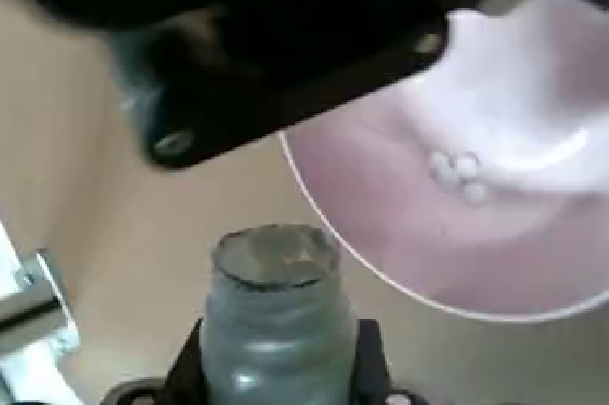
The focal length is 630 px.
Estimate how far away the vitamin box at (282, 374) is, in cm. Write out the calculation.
True span ~ 2.9 cm
Opposite edges: (204, 374), (352, 374)
Span in pixels = 352 - 204 = 148 px
Depth = focal length * true span / span in pixels = 630 * 2.9 / 148 = 12.3 cm
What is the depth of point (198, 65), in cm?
10.3
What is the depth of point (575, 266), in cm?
20.7
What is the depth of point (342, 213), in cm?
24.7
